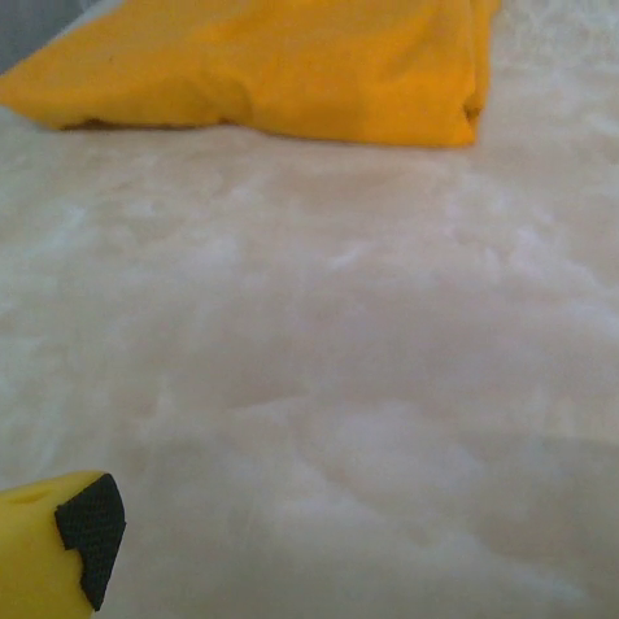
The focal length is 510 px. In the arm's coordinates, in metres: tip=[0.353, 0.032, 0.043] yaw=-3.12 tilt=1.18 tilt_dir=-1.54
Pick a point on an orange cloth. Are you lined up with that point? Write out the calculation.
Orange cloth: pixel (389, 72)
Going straight down, the gripper lands at: (375, 555)
Gap right in the picture ≈ 0.008 m
Gap up in the picture ≈ 0.172 m
Picture right, in the arm's axes = (cos(yaw), sin(yaw)) = (cos(-3.12), sin(-3.12)) = (-1.000, -0.022)
Picture up, in the arm's axes = (-sin(yaw), cos(yaw)) = (0.022, -1.000)
Move = gap right × picture right + gap up × picture up = 0.008 × (-1.000, -0.022) + 0.172 × (0.022, -1.000) = (-0.004, -0.172) m
New position = tip + move = (0.353, 0.032) + (-0.004, -0.172) = (0.349, -0.140) m
Distance to move = √((-0.004)² + (-0.172)²) = 0.172 m
Lined up (within 0.02 m)? 0.172 ≥ 0.02, so no
